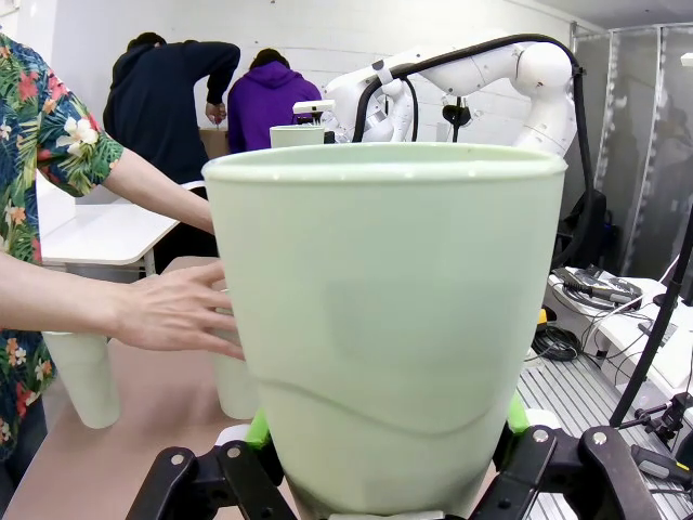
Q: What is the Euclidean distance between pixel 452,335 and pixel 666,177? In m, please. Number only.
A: 3.380
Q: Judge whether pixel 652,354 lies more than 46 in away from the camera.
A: No
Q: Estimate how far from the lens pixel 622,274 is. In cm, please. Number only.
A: 275.7
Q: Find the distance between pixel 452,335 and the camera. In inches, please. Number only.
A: 2.8
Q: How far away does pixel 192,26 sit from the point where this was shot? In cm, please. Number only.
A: 277.6
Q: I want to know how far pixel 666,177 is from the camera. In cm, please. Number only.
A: 228.3
